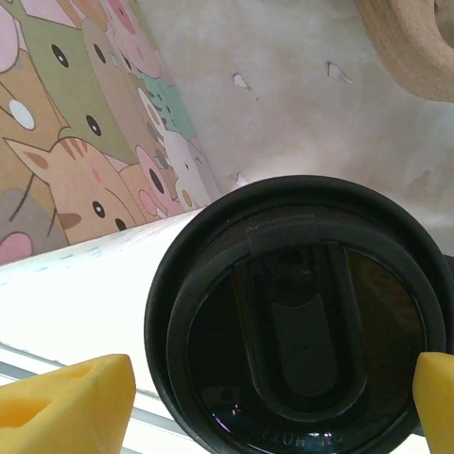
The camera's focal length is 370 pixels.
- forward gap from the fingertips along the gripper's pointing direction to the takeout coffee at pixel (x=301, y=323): 0.009 m
